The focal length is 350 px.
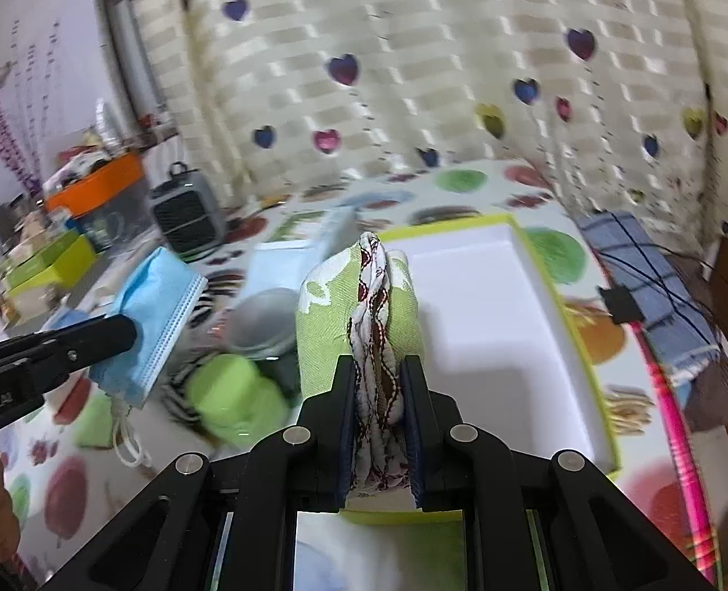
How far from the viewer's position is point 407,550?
15.4 cm

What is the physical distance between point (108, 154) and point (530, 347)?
3.087ft

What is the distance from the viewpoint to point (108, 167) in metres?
0.614

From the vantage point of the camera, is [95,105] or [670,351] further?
[95,105]

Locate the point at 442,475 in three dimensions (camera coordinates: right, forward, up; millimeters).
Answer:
(17, 70, -41)

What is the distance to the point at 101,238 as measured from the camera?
27.01 inches

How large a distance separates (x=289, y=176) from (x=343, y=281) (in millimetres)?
570

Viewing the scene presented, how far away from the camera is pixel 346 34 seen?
48.9 cm

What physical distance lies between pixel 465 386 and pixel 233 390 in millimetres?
154

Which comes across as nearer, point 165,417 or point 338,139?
point 165,417

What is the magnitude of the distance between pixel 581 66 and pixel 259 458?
0.719 m

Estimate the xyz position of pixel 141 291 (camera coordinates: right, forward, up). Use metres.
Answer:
(-0.118, 0.160, 0.001)

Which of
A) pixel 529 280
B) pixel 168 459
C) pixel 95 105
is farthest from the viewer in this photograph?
pixel 95 105

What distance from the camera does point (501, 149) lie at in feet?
1.924

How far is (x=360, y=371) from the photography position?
114 millimetres

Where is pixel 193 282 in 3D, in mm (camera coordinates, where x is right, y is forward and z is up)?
(-93, 176, 6)

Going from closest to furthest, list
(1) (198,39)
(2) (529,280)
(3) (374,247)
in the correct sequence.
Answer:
(3) (374,247)
(2) (529,280)
(1) (198,39)

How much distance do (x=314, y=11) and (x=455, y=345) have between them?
0.601 meters

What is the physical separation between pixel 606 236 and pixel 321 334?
62.3 cm

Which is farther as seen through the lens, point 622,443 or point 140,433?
point 140,433

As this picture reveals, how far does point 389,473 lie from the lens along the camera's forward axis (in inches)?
3.91

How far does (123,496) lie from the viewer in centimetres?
20.5

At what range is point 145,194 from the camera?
2.530 ft
